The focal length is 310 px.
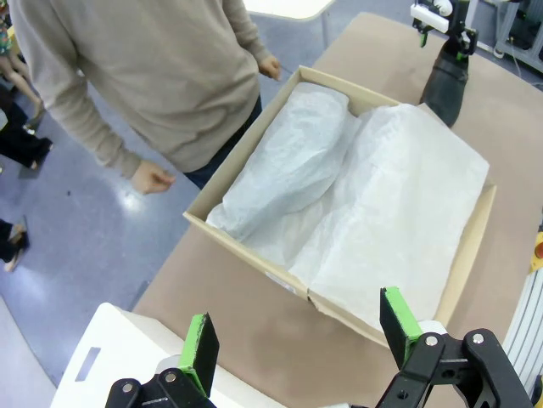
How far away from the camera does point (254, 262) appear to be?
0.403 m

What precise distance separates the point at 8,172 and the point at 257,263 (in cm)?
324.5

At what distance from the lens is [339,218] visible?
40.8 centimetres

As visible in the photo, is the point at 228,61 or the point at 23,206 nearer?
the point at 228,61

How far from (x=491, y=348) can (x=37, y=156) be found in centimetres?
303.0

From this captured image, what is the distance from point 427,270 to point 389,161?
0.178 m

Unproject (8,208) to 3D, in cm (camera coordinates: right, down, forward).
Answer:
(-240.8, 0.0, 209.0)

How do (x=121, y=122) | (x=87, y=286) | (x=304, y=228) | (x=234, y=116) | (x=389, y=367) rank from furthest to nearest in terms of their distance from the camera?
1. (x=121, y=122)
2. (x=87, y=286)
3. (x=234, y=116)
4. (x=304, y=228)
5. (x=389, y=367)

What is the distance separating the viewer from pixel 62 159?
6.962ft

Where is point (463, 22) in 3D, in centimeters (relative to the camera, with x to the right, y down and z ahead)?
(37.8, -36.6, 44.2)

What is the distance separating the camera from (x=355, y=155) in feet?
1.452

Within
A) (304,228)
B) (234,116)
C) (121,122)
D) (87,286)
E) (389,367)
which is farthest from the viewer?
(121,122)

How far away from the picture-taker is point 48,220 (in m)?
1.921

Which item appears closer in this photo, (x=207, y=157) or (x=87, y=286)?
(x=207, y=157)

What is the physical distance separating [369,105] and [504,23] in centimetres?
207.8

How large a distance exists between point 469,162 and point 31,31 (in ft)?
2.408

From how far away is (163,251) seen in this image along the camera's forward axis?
5.386ft

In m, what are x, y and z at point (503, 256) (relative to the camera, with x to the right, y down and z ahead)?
(0.419, 0.086, 0.441)

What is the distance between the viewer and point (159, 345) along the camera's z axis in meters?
0.356

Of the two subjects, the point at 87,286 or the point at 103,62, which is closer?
the point at 103,62

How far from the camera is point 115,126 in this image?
2026mm

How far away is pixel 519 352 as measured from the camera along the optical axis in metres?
0.469

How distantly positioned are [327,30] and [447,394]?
3.927 feet
